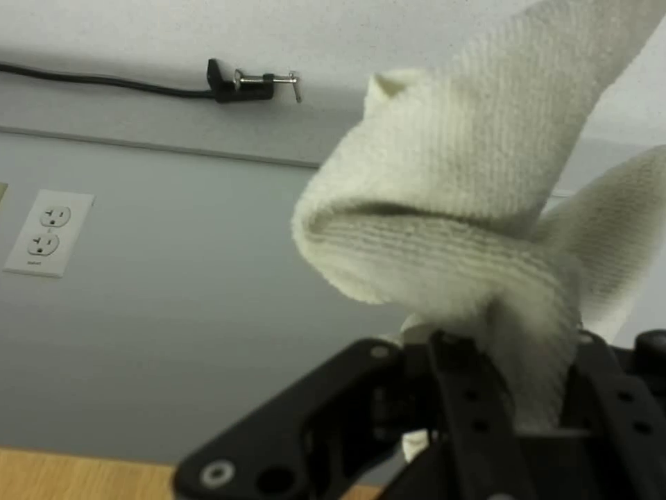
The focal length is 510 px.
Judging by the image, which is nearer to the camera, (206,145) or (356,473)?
(356,473)

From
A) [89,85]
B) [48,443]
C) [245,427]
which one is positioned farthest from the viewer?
[89,85]

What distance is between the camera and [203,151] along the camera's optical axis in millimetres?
715

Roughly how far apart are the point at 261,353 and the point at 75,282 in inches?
9.65

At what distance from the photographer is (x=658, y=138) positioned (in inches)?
27.00

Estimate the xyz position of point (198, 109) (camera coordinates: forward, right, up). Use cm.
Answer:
(74.4, -19.1, 20.1)

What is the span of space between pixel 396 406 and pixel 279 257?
0.54 m

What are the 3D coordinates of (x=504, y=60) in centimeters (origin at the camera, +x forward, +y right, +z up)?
(12.0, 4.1, 4.6)

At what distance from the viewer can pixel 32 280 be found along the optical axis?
0.65 meters

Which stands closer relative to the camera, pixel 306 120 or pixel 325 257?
pixel 325 257

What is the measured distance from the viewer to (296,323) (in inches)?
24.20

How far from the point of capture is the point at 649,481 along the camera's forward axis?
71mm

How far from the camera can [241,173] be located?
706 mm

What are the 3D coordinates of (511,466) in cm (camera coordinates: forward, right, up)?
(7.5, 2.7, -3.3)

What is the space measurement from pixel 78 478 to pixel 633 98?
0.71 metres

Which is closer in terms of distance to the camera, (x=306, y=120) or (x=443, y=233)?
(x=443, y=233)

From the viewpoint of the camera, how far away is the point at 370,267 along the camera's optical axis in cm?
13.3

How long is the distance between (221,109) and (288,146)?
0.12 meters

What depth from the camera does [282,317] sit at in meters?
0.62

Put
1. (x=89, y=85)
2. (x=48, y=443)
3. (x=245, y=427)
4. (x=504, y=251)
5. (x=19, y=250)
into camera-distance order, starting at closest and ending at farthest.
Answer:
(x=245, y=427) → (x=504, y=251) → (x=48, y=443) → (x=19, y=250) → (x=89, y=85)

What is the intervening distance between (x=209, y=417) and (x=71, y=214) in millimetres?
324

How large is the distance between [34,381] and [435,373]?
611 millimetres

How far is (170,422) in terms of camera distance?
1.873ft
